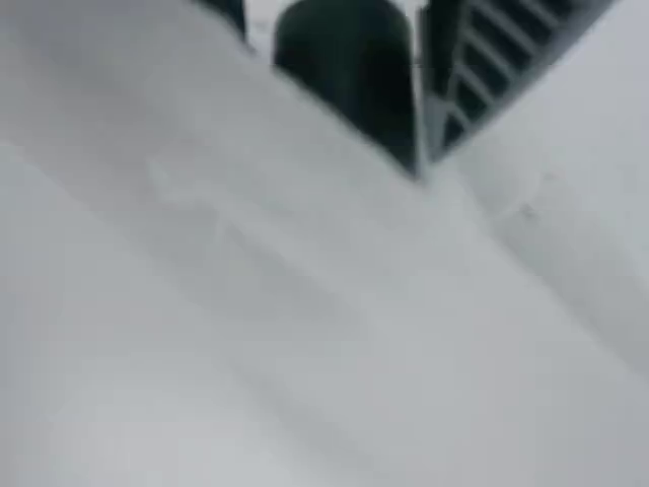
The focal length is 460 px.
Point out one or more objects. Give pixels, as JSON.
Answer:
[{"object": "black sleeve", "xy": [350, 85]}]

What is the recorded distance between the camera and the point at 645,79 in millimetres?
113
